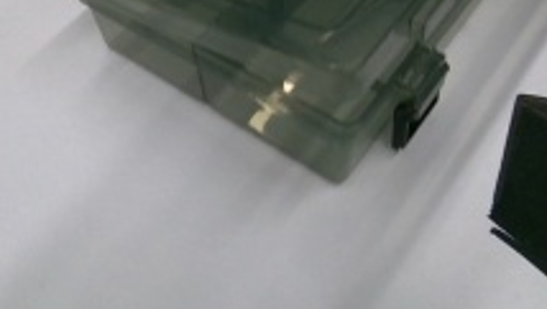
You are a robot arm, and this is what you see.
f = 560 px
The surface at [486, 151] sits 0.215 metres from the camera.
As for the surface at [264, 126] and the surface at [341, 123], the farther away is the surface at [264, 126].
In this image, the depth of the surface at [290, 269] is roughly 0.193 metres.
